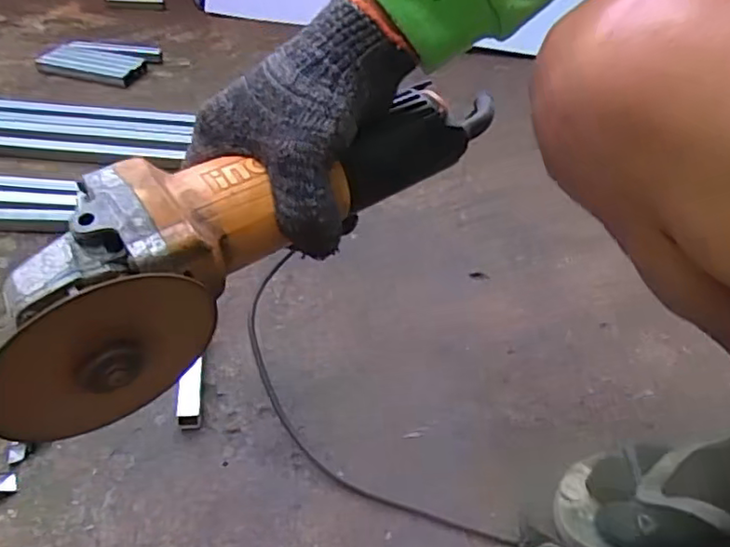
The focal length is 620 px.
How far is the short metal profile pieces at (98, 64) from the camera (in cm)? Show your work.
Opposite edges: (43, 54), (162, 63)
Physical size ≈ 21.2 cm
Size in the image = √((162 - 43)² + (63 - 54)²) = 119 px
Depth = focal length × physical size / size in the image = 620 × 21.2 / 119 = 110.5 cm
